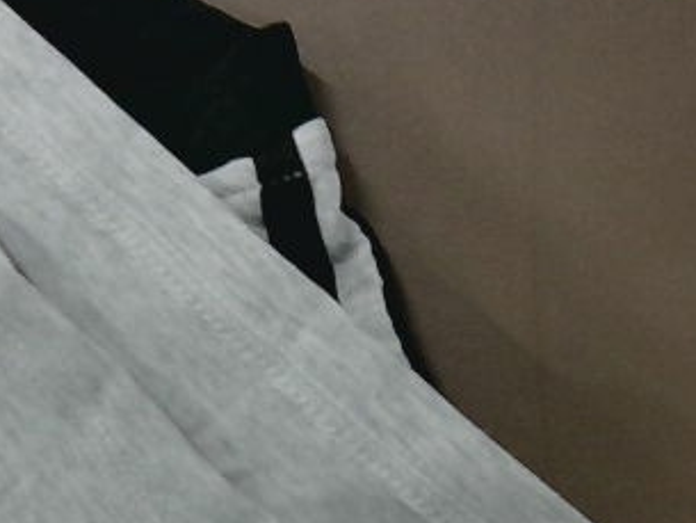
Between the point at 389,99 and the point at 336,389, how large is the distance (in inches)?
2.36

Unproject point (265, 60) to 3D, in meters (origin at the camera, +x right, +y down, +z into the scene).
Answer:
(-0.017, -0.041, 0.222)

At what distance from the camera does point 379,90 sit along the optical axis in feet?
0.719

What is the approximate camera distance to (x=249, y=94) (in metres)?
0.222

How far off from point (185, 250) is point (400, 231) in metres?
0.045

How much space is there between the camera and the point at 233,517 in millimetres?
213

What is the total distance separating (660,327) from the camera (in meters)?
0.205

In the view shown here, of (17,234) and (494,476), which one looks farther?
(17,234)

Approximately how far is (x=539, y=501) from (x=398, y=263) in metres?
0.056

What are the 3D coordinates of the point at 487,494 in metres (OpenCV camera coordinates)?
(0.028, 0.046, 0.207)

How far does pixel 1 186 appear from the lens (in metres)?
0.232

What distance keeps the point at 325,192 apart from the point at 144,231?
0.130 ft

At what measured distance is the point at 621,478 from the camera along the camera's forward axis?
204 millimetres

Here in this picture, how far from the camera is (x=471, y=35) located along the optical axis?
217 mm

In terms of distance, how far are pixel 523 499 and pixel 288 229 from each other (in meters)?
0.072

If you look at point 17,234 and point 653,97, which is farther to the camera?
point 17,234

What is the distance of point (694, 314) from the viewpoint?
0.204 m

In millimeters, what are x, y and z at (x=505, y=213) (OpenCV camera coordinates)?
(32, -10, 212)

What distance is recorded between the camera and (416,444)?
0.687 ft

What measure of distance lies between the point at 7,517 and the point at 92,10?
109 millimetres
